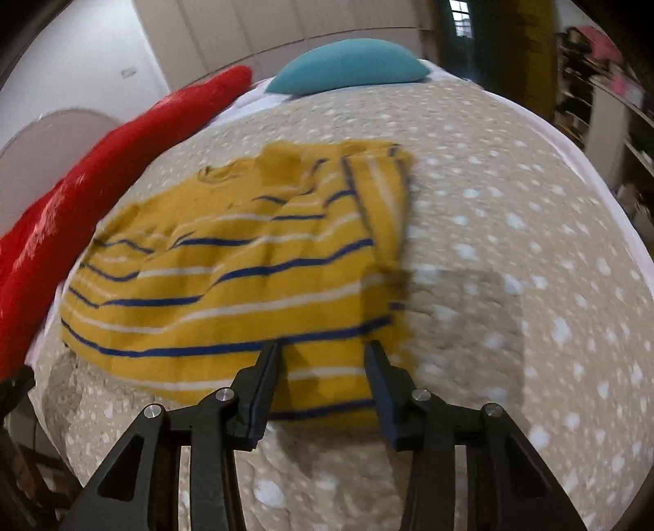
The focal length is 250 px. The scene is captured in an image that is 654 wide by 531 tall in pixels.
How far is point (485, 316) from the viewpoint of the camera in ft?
0.412

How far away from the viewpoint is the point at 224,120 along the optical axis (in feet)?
2.104

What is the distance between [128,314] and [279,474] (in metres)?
0.155

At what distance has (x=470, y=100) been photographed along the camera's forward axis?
1.047 ft

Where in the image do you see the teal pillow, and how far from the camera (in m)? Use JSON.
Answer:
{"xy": [347, 65], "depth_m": 0.462}

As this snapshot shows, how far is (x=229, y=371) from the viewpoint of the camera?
0.115 m

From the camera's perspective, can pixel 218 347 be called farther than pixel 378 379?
Yes

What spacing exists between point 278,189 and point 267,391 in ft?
0.589

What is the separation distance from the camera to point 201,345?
12.4 centimetres

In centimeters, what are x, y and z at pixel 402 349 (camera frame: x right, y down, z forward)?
(4.1, 3.7, 12.3)

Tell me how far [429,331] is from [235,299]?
11.1cm

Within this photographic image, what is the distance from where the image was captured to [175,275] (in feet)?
0.510

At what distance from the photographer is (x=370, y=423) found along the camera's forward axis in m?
0.101

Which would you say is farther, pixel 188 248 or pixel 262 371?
pixel 188 248

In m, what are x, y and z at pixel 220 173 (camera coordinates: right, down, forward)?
(-0.140, -0.144, 0.300)

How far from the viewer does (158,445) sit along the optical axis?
49mm

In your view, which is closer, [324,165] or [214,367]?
[214,367]

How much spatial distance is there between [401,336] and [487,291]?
67 mm
